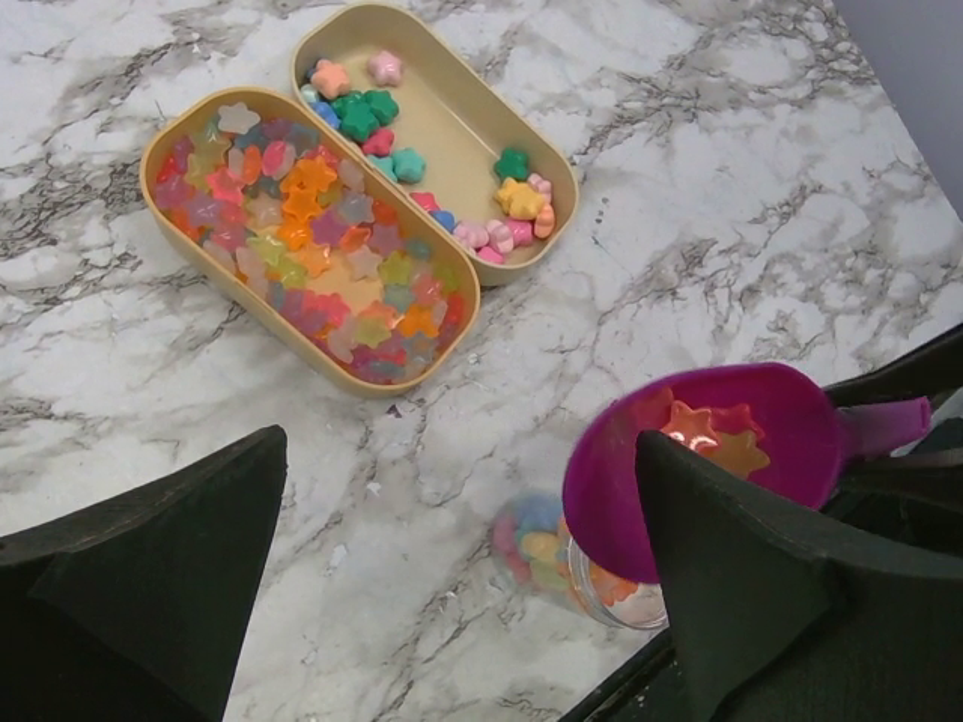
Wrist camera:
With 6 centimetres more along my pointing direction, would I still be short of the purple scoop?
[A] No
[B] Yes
A
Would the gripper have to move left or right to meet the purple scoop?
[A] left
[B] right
B
